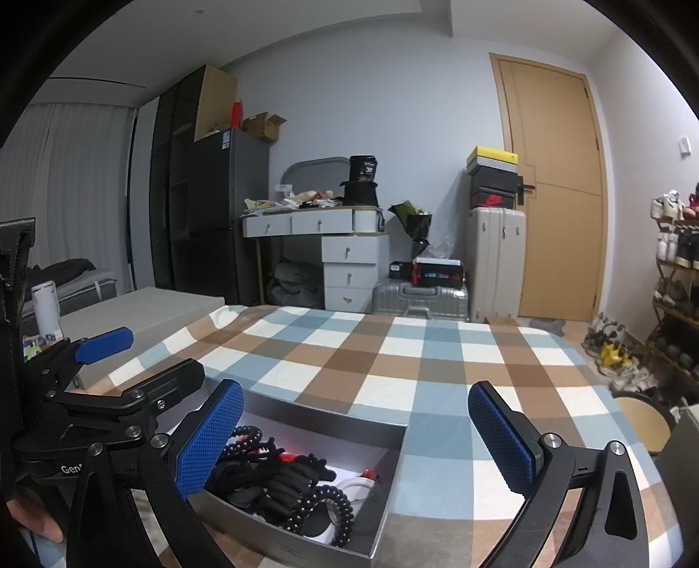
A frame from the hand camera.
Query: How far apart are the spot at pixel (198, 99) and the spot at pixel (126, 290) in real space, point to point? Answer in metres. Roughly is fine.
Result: approx. 2.2 m
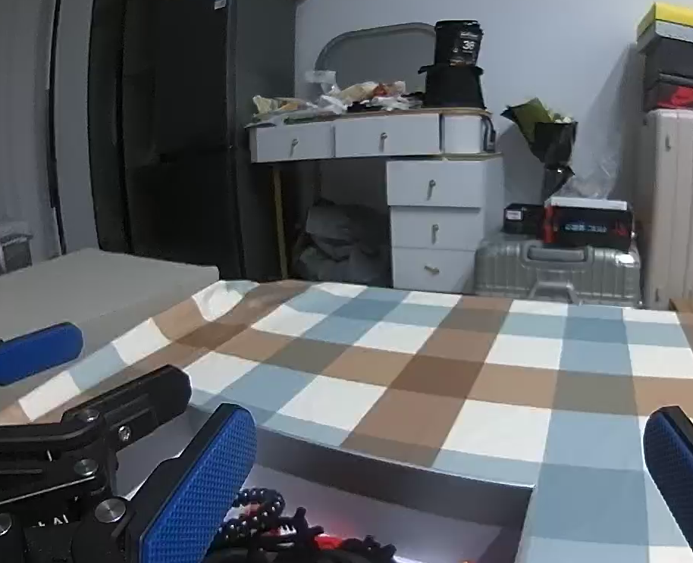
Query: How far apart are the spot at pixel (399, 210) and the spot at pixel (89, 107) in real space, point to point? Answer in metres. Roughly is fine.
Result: approx. 2.1 m
